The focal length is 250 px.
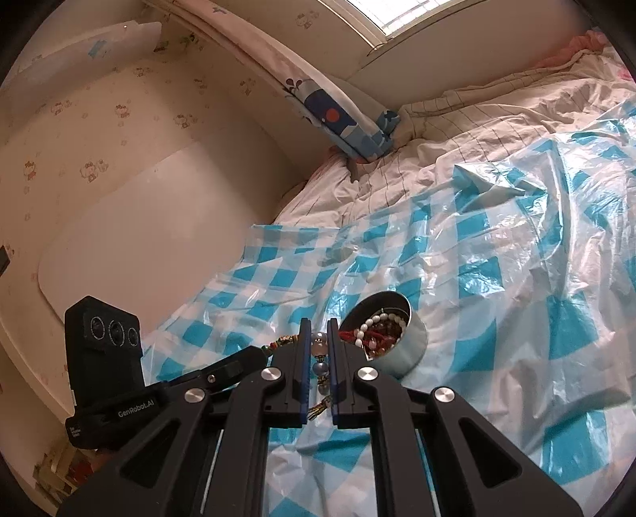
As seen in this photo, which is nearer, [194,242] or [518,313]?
[518,313]

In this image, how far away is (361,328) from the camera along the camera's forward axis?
271mm

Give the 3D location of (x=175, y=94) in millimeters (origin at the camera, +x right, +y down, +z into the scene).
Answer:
(-762, -883, 932)

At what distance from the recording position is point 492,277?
9.06 inches

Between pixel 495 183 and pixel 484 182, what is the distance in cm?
2.3

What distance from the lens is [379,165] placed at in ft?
2.75

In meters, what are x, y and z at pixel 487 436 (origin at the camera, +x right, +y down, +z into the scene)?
(0.048, 0.049, 0.043)

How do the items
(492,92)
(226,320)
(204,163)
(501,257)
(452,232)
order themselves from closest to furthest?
(501,257), (452,232), (226,320), (492,92), (204,163)

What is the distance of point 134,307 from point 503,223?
38.27 inches

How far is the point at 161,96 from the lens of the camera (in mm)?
877

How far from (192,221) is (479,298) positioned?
94.7 cm

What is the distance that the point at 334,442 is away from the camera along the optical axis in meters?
0.20

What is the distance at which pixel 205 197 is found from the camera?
930 millimetres

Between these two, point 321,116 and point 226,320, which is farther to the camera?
point 321,116

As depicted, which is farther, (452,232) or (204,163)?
(204,163)

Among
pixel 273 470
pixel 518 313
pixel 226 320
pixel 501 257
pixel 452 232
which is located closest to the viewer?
pixel 518 313

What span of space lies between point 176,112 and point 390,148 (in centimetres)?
103.9

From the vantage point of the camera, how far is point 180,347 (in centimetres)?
43.4

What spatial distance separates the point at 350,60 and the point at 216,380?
119.9cm

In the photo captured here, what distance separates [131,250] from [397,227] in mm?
845

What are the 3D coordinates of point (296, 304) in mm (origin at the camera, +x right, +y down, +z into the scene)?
(-45, 97, 509)

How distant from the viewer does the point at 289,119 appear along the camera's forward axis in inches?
45.21

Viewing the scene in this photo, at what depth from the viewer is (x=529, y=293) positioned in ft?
0.53
